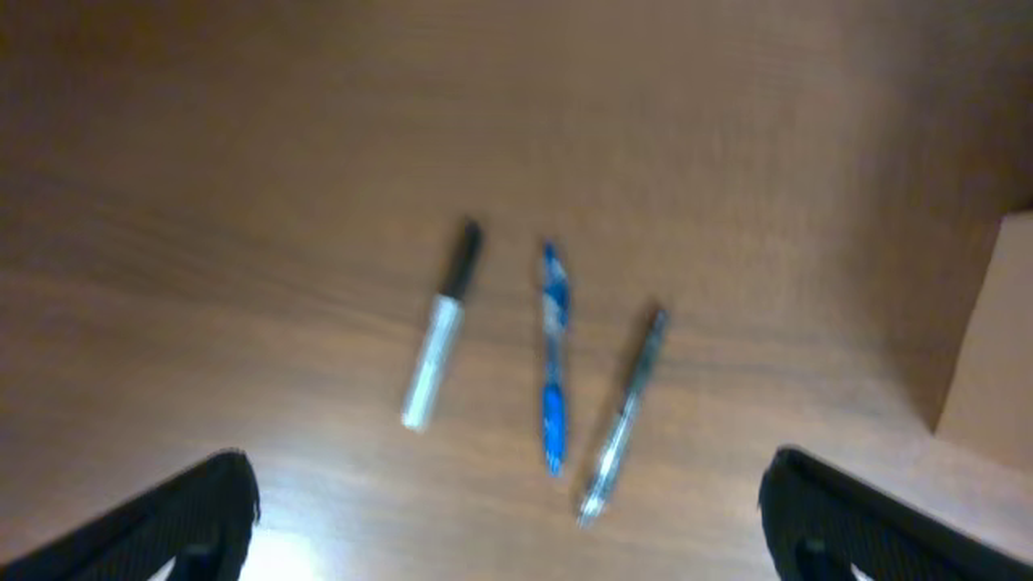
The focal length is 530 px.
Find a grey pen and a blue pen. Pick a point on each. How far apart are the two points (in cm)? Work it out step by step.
Grey pen: at (610, 454), depth: about 31.8 cm
Blue pen: at (554, 275), depth: about 32.4 cm
Difference across the image: about 11.4 cm
Depth difference = 32.4 - 31.8 = 0.6 cm
Distance = sqrt(difference across the image^2 + depth difference^2) = sqrt(11.4^2 + 0.6^2) = 11.4 cm
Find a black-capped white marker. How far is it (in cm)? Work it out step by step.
Position in the image: (446, 312)
Edge pixels: (413, 429), (474, 222)
Apparent size = sqrt((474 - 413)^2 + (429 - 222)^2) = 216 px
Real size: about 13.8 cm
Distance from the camera = focal length * real size / apparent size = 530 * 13.8 / 216 = 33.9 cm
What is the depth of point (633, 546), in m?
0.325
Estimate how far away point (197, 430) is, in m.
0.358
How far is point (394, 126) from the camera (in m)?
0.343
